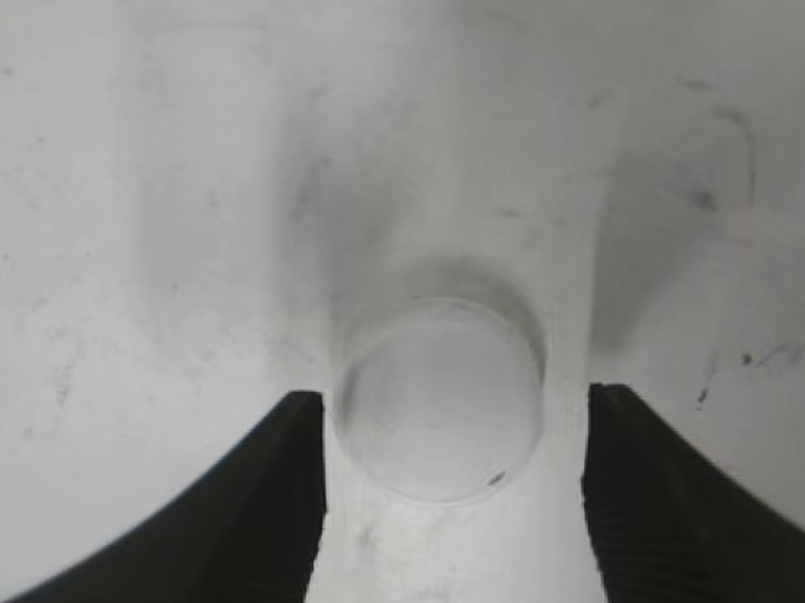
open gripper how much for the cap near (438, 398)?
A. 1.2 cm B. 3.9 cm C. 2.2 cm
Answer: B
